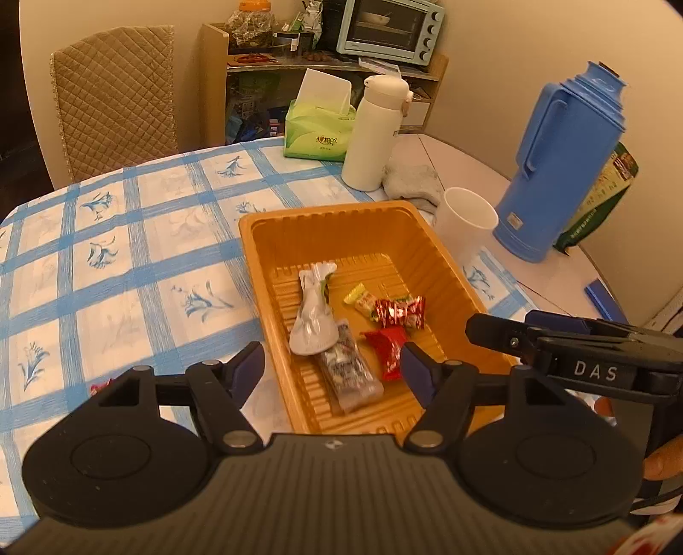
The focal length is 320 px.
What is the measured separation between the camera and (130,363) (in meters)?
0.26

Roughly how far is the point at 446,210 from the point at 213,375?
1.173ft

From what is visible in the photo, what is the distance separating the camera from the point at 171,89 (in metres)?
0.84

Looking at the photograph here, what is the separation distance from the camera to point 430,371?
0.10 meters

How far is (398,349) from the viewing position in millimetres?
289

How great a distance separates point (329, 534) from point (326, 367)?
0.814 feet

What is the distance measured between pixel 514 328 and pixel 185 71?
51.90 inches

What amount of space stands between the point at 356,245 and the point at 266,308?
170 mm

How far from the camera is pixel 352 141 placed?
1.495ft

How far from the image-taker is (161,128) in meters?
0.91

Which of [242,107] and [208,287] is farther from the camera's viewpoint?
[242,107]

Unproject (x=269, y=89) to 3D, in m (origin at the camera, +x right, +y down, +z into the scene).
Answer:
(-0.275, -0.778, 1.189)

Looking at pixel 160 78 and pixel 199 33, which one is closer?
pixel 160 78

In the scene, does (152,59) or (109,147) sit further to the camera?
(109,147)

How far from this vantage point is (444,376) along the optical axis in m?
0.10

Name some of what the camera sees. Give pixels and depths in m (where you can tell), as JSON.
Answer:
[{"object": "orange plastic tray", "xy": [256, 239], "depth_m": 0.326}, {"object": "blue thermos jug", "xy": [555, 171], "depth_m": 0.375}, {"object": "grey cloth", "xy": [410, 184], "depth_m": 0.498}, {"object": "white cup", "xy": [468, 218]}, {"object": "white bottle", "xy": [374, 132], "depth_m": 0.426}, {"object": "clear-wrapped bar", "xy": [350, 376]}]

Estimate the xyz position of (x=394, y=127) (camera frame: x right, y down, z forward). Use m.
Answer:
(0.087, -0.206, 0.420)

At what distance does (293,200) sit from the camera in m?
0.46
